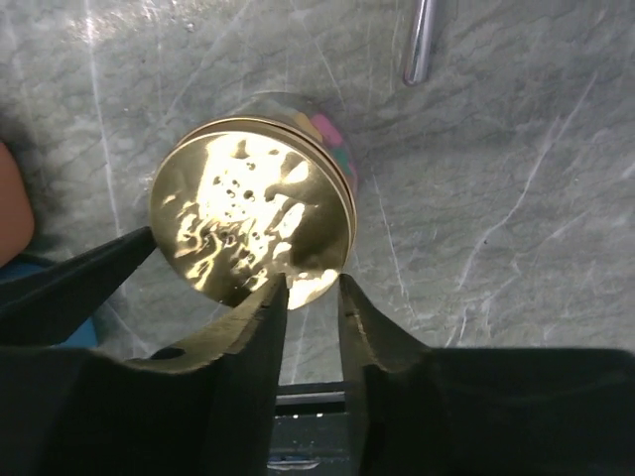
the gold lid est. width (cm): 8
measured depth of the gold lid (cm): 15
